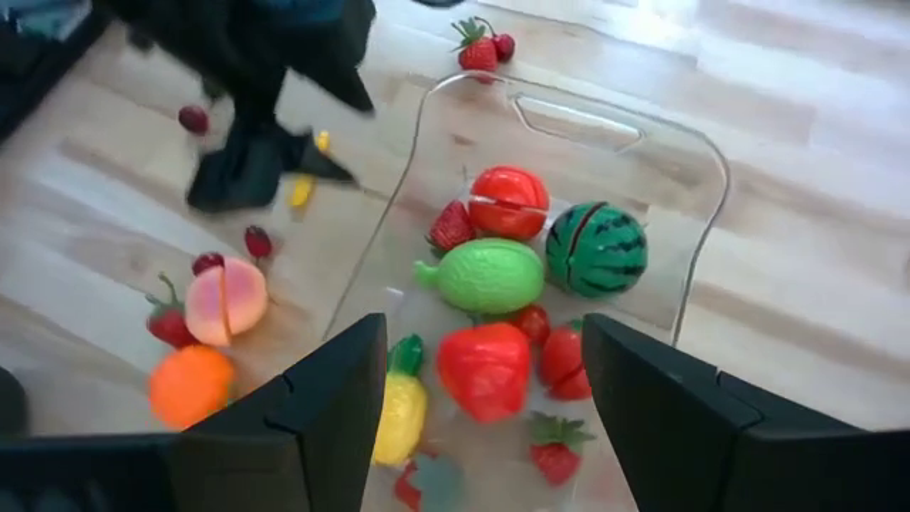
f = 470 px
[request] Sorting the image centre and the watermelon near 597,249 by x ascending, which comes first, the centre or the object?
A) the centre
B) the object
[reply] A
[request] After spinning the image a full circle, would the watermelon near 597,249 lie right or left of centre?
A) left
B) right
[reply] B
